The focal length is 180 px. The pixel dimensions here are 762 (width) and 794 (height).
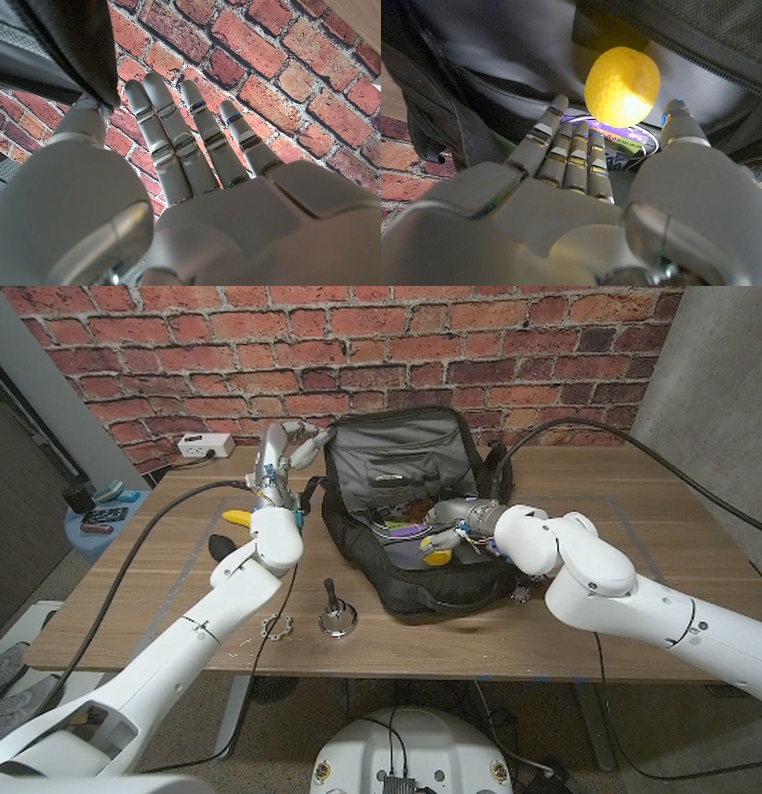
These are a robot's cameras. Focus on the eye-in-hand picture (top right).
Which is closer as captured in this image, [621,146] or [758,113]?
[758,113]

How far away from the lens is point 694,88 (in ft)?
0.47

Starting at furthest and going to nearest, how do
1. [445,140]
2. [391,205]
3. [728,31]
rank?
[391,205] → [445,140] → [728,31]

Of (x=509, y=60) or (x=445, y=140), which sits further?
(x=445, y=140)

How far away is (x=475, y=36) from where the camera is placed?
0.16 m

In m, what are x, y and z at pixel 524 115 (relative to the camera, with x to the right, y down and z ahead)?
(-0.057, -0.031, 0.232)

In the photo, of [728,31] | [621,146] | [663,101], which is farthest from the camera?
[621,146]

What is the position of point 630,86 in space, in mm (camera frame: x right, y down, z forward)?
(41, -35, 118)

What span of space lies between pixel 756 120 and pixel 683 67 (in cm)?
7.3

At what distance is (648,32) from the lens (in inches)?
3.29

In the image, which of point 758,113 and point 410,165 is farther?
point 410,165

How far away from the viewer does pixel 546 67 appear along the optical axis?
17.9 centimetres

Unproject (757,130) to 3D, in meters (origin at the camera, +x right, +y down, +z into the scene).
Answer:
(0.149, -0.009, 0.124)

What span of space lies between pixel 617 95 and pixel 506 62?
0.12 m

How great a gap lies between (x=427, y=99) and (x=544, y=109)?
4.05 inches

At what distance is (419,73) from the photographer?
14.2 cm

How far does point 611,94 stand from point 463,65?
153 mm

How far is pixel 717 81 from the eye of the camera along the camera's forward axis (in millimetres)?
130

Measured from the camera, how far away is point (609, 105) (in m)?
0.13

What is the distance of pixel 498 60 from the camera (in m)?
0.18

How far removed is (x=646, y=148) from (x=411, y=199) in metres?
0.58

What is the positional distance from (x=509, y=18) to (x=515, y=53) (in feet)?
0.10

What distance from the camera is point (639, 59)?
11.8 cm
